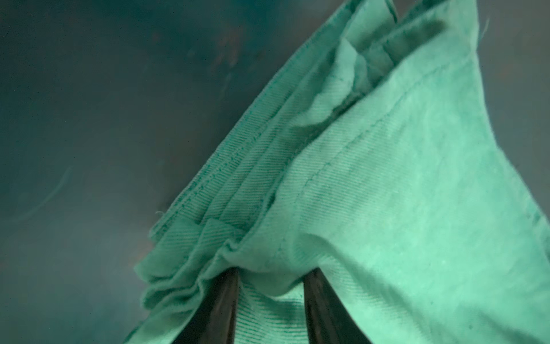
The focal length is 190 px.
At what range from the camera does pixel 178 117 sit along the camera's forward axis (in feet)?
0.310

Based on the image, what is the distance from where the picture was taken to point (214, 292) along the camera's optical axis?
0.241 ft

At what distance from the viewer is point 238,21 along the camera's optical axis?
0.306 ft

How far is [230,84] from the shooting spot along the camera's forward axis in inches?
3.83

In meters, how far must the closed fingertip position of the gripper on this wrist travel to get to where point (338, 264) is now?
0.034

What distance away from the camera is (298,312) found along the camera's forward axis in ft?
0.294

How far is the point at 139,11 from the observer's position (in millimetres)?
85

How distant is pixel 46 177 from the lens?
0.286 ft

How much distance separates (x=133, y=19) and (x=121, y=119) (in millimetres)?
41

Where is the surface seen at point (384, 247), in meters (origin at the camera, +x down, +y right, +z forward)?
(0.041, 0.061, 0.106)

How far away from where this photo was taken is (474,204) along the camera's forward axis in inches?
4.28

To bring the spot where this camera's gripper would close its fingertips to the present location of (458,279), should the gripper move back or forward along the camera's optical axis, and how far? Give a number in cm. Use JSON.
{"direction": "forward", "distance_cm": 2.3}

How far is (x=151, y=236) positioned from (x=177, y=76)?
0.248ft

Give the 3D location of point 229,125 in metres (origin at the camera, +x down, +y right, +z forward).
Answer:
(-0.021, -0.023, 0.100)

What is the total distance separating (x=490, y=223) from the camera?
11.2 centimetres

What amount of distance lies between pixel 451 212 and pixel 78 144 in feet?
0.631

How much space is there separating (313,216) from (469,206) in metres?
0.092

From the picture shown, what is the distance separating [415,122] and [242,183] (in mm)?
87

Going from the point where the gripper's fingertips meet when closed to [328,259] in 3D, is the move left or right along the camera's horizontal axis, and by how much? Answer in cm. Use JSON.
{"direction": "right", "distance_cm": 2.7}

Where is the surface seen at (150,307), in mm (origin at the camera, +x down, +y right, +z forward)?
(62, -59, 91)

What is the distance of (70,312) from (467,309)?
0.764 feet

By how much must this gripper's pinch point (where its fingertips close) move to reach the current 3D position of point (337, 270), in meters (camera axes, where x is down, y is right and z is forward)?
(-0.002, 0.032, 0.002)
